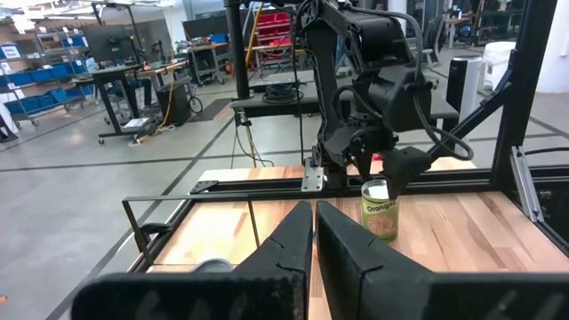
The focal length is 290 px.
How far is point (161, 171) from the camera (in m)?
2.953
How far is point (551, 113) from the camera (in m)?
3.033
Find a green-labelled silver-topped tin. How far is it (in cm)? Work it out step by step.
Position in the image: (381, 211)
Edge pixels: (362, 210), (397, 210)
Apparent size = 397 − 362 = 35 px
Physical size ≈ 6.2 cm
Depth = focal length × physical size ÷ apparent size = 290 × 6.2 ÷ 35 = 51.4 cm
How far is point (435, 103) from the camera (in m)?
1.019
